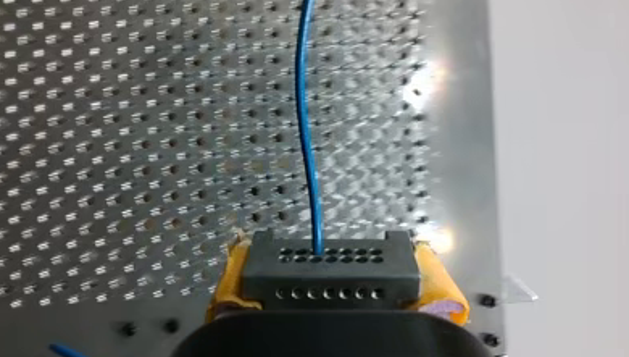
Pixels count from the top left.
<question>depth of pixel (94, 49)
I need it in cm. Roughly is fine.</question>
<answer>37 cm</answer>
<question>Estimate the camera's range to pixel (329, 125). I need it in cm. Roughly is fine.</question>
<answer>38 cm</answer>
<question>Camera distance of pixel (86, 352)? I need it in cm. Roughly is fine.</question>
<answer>35 cm</answer>
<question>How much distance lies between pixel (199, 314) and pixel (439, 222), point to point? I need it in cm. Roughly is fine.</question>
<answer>20 cm</answer>
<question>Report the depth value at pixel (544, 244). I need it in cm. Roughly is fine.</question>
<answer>40 cm</answer>
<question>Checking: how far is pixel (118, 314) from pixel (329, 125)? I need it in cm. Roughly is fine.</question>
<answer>21 cm</answer>
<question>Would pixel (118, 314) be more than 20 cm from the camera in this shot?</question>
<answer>yep</answer>
